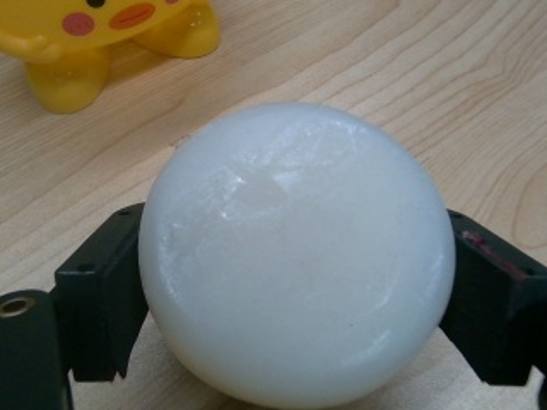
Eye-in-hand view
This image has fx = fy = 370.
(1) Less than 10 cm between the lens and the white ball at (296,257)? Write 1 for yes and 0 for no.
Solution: 1
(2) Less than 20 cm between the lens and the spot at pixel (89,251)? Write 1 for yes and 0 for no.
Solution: 1
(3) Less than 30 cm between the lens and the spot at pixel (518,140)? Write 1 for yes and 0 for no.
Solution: 1
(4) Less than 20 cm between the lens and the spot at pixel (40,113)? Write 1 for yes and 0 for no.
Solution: 1
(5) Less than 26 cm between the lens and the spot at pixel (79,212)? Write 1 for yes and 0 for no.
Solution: 1
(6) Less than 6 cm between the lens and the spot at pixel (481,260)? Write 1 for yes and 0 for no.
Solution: 0
